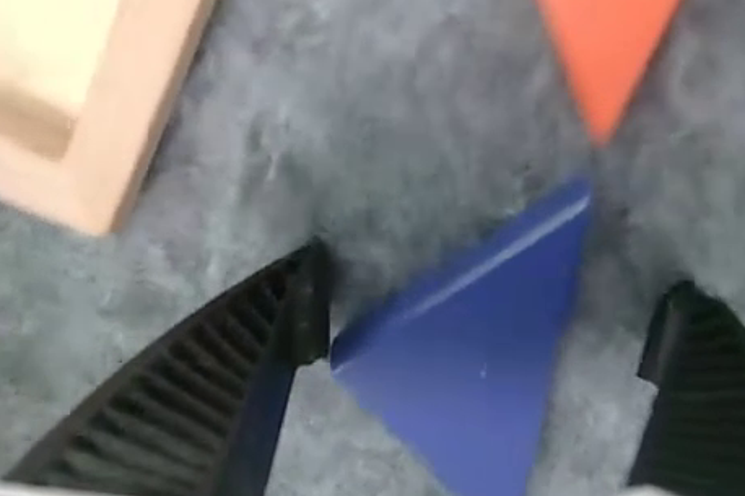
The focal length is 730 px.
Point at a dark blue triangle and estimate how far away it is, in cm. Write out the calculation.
Location: (451, 361)
Opposite edges: (365, 316), (553, 363)
Apparent size = √((553 - 365)² + (363 - 316)²) = 194 px
Physical size ≈ 2.9 cm
Depth = focal length · physical size / apparent size = 730 · 2.9 / 194 = 10.9 cm
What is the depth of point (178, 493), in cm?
7.7
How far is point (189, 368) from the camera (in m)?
0.094
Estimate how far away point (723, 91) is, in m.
0.103
